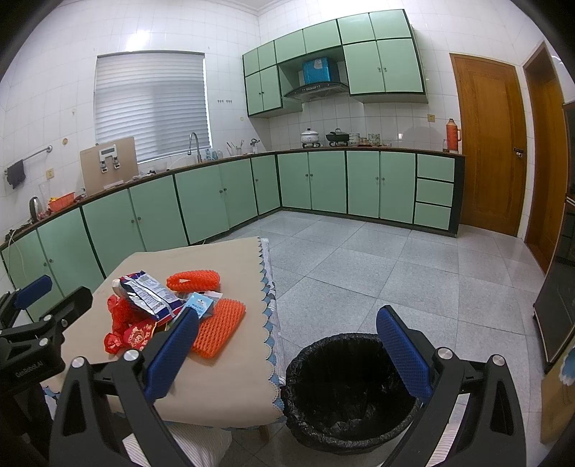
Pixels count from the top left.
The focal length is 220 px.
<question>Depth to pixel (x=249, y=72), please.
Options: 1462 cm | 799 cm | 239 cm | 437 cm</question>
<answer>239 cm</answer>
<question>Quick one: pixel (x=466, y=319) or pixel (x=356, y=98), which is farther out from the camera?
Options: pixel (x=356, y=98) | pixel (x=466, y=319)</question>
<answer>pixel (x=356, y=98)</answer>
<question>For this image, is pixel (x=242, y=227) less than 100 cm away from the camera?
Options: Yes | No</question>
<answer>No</answer>
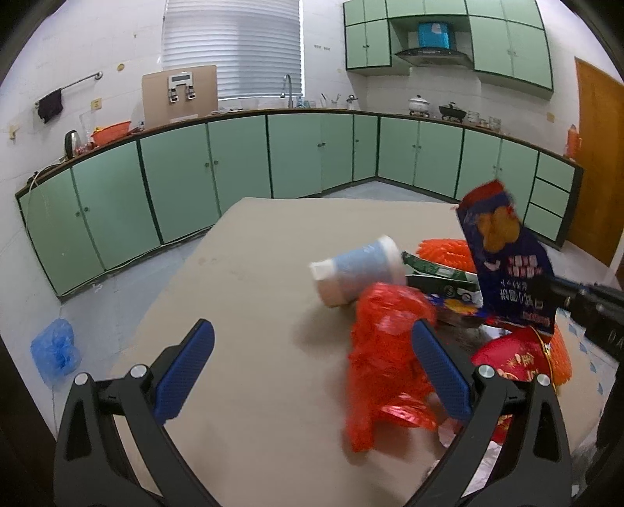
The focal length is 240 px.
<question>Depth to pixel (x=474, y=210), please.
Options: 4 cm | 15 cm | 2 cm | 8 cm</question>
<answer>15 cm</answer>
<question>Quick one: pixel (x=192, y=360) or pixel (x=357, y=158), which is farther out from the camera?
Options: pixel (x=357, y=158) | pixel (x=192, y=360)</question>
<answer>pixel (x=357, y=158)</answer>
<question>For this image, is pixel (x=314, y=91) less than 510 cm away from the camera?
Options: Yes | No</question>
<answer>Yes</answer>
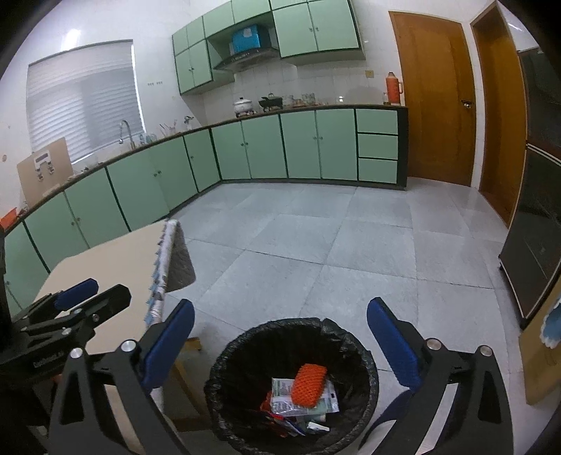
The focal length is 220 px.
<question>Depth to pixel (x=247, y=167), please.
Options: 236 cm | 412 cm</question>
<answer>236 cm</answer>
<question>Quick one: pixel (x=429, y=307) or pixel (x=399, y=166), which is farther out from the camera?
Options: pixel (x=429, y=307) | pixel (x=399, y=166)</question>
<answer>pixel (x=399, y=166)</answer>
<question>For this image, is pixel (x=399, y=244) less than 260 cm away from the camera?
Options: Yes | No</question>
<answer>Yes</answer>
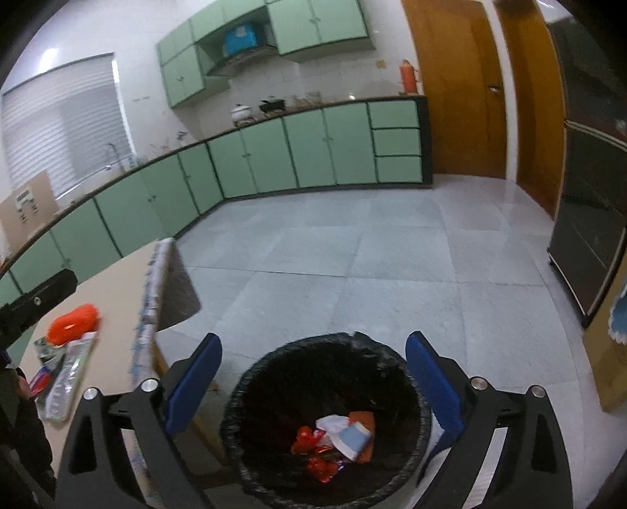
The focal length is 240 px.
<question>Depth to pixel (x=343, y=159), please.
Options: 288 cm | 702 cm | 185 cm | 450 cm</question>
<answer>185 cm</answer>
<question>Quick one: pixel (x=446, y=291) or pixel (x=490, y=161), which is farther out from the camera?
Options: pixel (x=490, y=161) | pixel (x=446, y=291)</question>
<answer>pixel (x=490, y=161)</answer>
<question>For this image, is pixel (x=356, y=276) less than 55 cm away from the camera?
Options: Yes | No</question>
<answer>No</answer>
